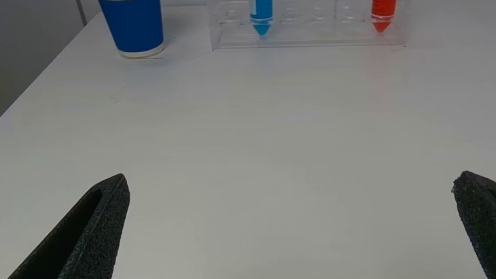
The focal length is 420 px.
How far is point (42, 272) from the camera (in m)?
0.08
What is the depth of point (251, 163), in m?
0.34
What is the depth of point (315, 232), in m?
0.28
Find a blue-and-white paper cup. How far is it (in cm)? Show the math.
Location: (132, 18)
Edges: (104, 14), (160, 9)
Span in pixels = √((160 − 104)² + (14 − 9)²) = 56 px
True span ≈ 6.3 cm
Depth = focal length × true span / span in pixels = 420 × 6.3 / 56 = 47.2 cm
